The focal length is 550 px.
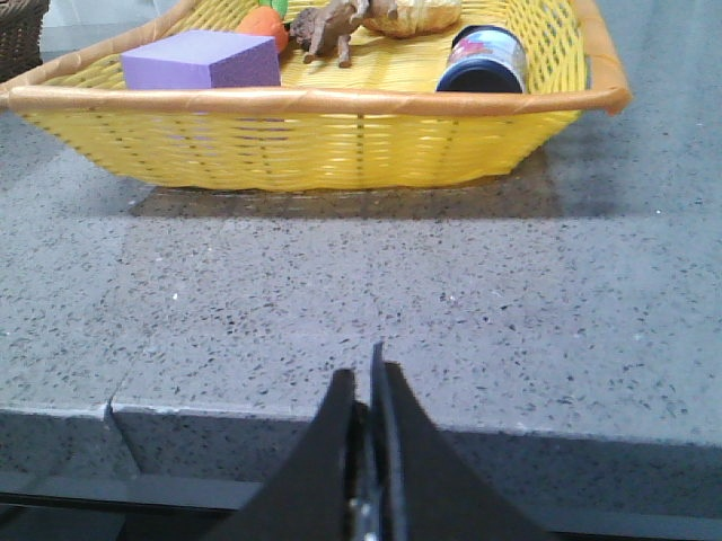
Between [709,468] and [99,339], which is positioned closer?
[709,468]

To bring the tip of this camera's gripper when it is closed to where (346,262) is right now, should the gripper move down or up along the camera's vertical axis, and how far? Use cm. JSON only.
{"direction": "up", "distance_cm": 3.0}

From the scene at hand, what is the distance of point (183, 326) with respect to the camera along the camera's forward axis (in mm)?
223

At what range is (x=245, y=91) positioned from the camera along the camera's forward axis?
23.8 cm

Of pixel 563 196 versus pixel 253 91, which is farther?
pixel 563 196

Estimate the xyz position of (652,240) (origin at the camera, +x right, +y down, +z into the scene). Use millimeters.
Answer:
(128, -7, 244)

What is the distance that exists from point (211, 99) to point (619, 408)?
19.6 cm

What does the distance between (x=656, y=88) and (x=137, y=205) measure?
35.1 cm

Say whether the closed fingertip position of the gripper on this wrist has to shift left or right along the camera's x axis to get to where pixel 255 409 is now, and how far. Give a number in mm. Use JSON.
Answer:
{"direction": "left", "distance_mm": 37}

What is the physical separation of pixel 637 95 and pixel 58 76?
0.363m

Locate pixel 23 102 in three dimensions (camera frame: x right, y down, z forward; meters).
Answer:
(-0.151, -0.070, 0.253)

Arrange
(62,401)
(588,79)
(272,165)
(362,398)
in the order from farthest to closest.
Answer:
1. (272,165)
2. (588,79)
3. (62,401)
4. (362,398)

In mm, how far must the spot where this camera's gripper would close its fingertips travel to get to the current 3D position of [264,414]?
78

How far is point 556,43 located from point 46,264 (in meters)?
0.298

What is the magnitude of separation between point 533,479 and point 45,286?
21.8cm

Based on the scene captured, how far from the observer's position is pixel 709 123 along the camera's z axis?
0.336 meters

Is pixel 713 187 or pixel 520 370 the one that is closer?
pixel 520 370

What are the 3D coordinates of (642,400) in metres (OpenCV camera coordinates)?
(0.089, 0.045, 0.176)

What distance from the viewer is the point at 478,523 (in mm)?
63

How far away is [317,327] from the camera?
216 mm

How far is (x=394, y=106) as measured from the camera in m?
0.230

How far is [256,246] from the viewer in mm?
266

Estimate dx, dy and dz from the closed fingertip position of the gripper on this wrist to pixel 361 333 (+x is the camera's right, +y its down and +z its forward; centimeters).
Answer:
(-0.1, -0.3, 9.5)

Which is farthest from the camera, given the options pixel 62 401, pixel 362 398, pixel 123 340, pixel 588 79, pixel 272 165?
pixel 272 165

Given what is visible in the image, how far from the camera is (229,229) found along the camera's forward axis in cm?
28.0

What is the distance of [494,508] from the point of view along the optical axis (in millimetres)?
66

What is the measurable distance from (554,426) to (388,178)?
0.149 meters
